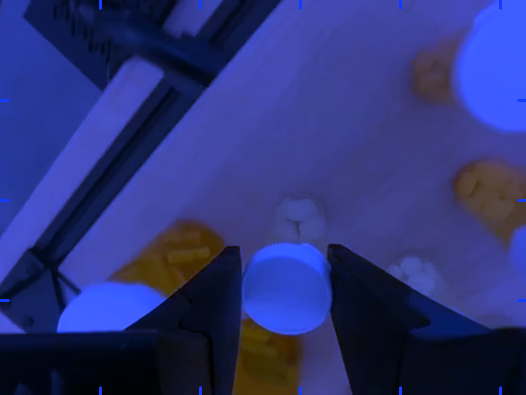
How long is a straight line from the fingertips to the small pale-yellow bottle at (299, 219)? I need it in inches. ~1.9 inches
